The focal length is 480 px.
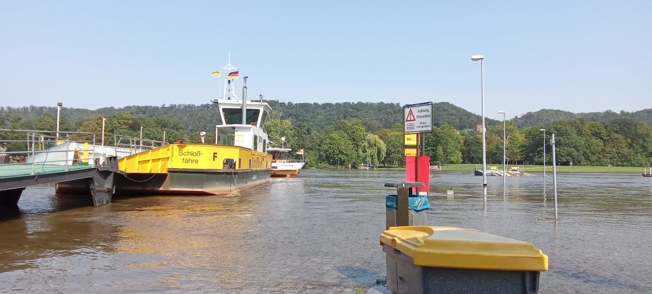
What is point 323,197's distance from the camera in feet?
67.7

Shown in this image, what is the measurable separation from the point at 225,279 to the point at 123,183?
14.0 metres

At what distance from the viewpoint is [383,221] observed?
40.4 feet

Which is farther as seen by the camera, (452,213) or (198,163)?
(198,163)

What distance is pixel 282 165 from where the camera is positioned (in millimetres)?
44594

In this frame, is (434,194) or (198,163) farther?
(434,194)

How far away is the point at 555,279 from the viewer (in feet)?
20.6

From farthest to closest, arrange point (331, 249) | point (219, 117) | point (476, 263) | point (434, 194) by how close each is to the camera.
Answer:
point (219, 117)
point (434, 194)
point (331, 249)
point (476, 263)

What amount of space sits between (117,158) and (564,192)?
2270cm

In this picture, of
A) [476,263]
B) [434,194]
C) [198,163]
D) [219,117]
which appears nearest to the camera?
[476,263]

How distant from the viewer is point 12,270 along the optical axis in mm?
6344

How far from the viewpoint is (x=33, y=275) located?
20.1ft

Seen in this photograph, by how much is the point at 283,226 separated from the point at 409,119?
13.9 ft

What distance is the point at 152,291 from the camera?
214 inches

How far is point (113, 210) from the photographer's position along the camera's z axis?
1385 centimetres

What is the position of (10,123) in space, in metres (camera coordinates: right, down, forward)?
(-48.73, -3.62, 74.62)

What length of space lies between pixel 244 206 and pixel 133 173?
14.6ft

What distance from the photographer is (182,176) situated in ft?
60.4

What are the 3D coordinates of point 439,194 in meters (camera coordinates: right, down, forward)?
(5.63, 2.35, 23.92)

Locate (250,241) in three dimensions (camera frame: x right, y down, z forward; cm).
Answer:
(-139, 175, 895)

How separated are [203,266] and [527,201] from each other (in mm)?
16416

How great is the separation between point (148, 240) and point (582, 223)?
1042 centimetres

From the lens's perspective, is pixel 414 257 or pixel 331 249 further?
pixel 331 249
